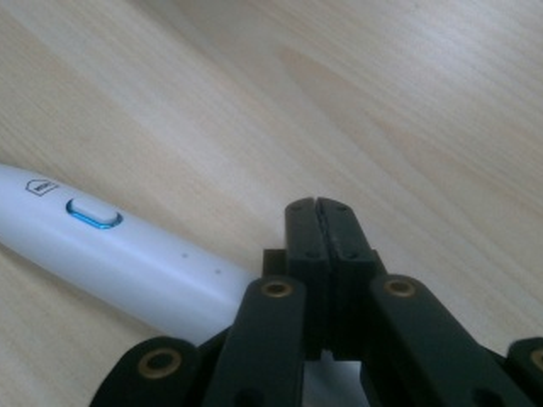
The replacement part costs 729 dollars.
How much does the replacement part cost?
729 dollars.

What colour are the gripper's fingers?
The gripper's fingers are black.

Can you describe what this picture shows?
A black gripper with closed jaws is above a pale wood-grain surface, with a smooth white rounded object that has a button lying beneath it.

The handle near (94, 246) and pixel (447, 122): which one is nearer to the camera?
the handle near (94, 246)

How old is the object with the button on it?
The photo can't tell me that.

